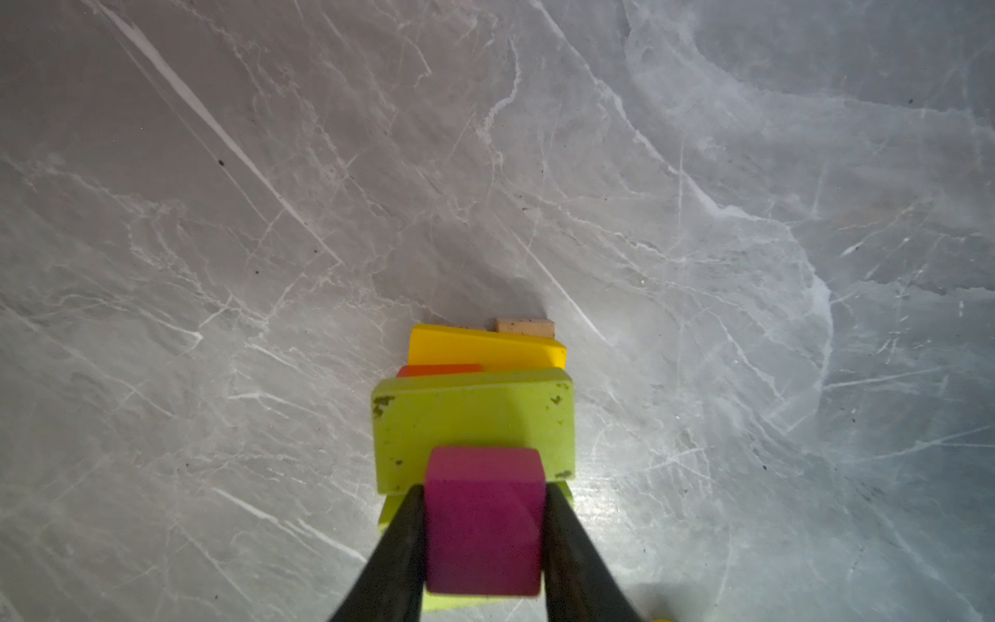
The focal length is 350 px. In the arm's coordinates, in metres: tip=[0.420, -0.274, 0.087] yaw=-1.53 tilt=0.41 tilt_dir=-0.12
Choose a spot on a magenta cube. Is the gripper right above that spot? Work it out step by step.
Magenta cube: pixel (482, 520)
Spot straight below the gripper: (482, 506)
Error right in the picture: about -0.001 m
Error up in the picture: about 0.003 m
Picture right, in the arm's axes = (cos(yaw), sin(yaw)) = (cos(-1.53), sin(-1.53)) = (0.041, -0.999)
Picture up, in the arm's axes = (-sin(yaw), cos(yaw)) = (0.999, 0.041)
Move = error right * picture right + error up * picture up = -0.001 * (0.041, -0.999) + 0.003 * (0.999, 0.041) = (0.003, 0.001) m
Goal = tip + move = (0.420, -0.274) + (0.003, 0.001) = (0.423, -0.273) m
Length of the move = sqrt(0.003^2 + 0.001^2) = 0.003 m
Lined up (within 0.02 m)? 0.003 < 0.02, so yes
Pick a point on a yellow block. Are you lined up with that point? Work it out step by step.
Yellow block: pixel (485, 350)
Spot straight below the gripper: (482, 506)
Error right in the picture: about 0.004 m
Error up in the picture: about 0.033 m
Picture right, in the arm's axes = (cos(yaw), sin(yaw)) = (cos(-1.53), sin(-1.53)) = (0.041, -0.999)
Picture up, in the arm's axes = (-sin(yaw), cos(yaw)) = (0.999, 0.041)
Move = error right * picture right + error up * picture up = 0.004 * (0.041, -0.999) + 0.033 * (0.999, 0.041) = (0.033, -0.003) m
Goal = tip + move = (0.420, -0.274) + (0.033, -0.003) = (0.453, -0.277) m
Length of the move = sqrt(0.033^2 + (-0.003)^2) = 0.033 m
Lined up (within 0.02 m)? 0.033 >= 0.02, so no
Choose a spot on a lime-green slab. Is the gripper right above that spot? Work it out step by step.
Lime-green slab: pixel (473, 415)
Spot straight below the gripper: (482, 506)
Error right in the picture: about -0.002 m
Error up in the picture: about 0.019 m
Picture right, in the arm's axes = (cos(yaw), sin(yaw)) = (cos(-1.53), sin(-1.53)) = (0.041, -0.999)
Picture up, in the arm's axes = (-sin(yaw), cos(yaw)) = (0.999, 0.041)
Move = error right * picture right + error up * picture up = -0.002 * (0.041, -0.999) + 0.019 * (0.999, 0.041) = (0.019, 0.003) m
Goal = tip + move = (0.420, -0.274) + (0.019, 0.003) = (0.439, -0.271) m
Length of the move = sqrt(0.019^2 + 0.003^2) = 0.019 m
Lined up (within 0.02 m)? 0.019 < 0.02, so yes
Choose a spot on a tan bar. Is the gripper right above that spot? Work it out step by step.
Tan bar: pixel (525, 327)
Spot straight below the gripper: (482, 506)
Error right in the picture: about 0.023 m
Error up in the picture: about 0.039 m
Picture right, in the arm's axes = (cos(yaw), sin(yaw)) = (cos(-1.53), sin(-1.53)) = (0.041, -0.999)
Picture up, in the arm's axes = (-sin(yaw), cos(yaw)) = (0.999, 0.041)
Move = error right * picture right + error up * picture up = 0.023 * (0.041, -0.999) + 0.039 * (0.999, 0.041) = (0.040, -0.021) m
Goal = tip + move = (0.420, -0.274) + (0.040, -0.021) = (0.460, -0.295) m
Length of the move = sqrt(0.040^2 + (-0.021)^2) = 0.045 m
Lined up (within 0.02 m)? 0.045 >= 0.02, so no
